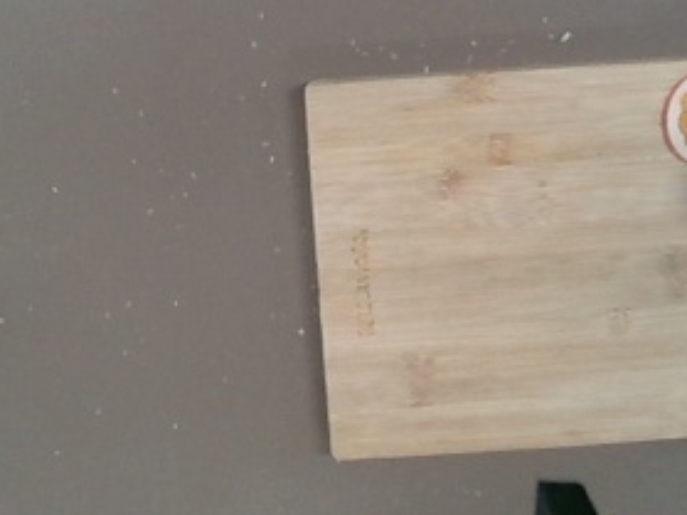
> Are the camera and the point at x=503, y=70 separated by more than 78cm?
No.
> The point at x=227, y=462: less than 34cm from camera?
No.
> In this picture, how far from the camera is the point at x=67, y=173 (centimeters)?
Roughly 56.1cm.
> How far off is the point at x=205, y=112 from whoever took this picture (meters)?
It's about 0.551m away.
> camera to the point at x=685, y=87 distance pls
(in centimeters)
53.2cm from the camera.
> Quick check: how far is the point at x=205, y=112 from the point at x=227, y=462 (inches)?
Around 9.0in, point to point.
